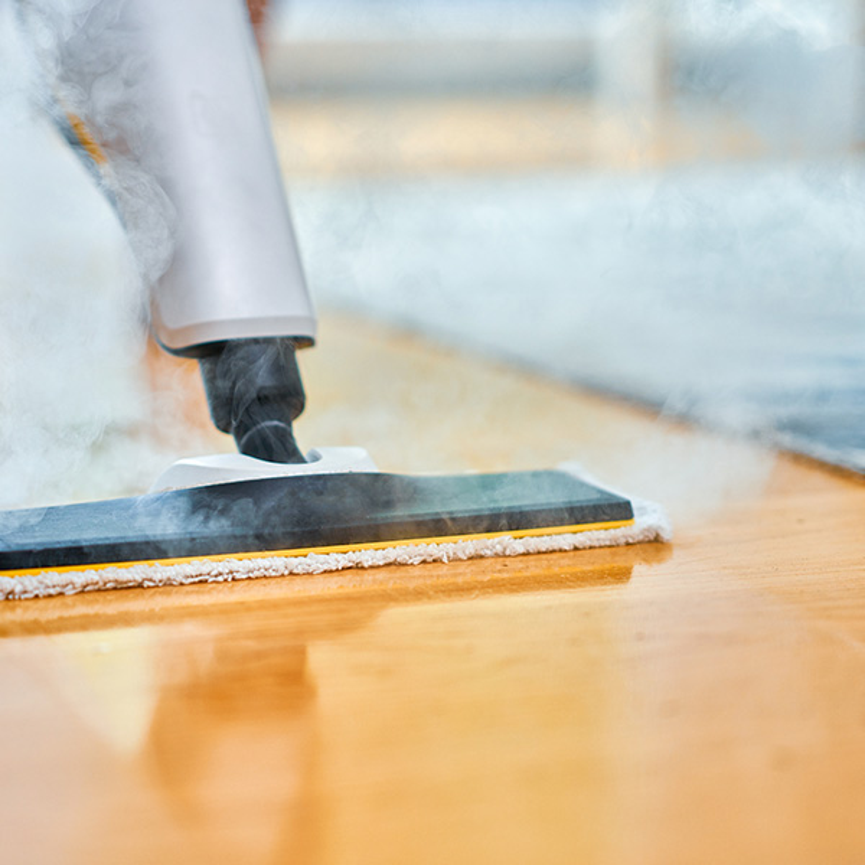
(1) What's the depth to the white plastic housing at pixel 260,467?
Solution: The depth is 62.5 centimetres.
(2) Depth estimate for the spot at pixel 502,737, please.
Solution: That's 44.8 centimetres.
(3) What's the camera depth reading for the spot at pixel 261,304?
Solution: 65.3 centimetres from the camera.
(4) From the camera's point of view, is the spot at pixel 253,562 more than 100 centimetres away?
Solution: No.
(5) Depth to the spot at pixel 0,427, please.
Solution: Around 65.8 centimetres.
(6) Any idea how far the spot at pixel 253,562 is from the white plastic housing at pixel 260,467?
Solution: Straight line: 5.4 centimetres.
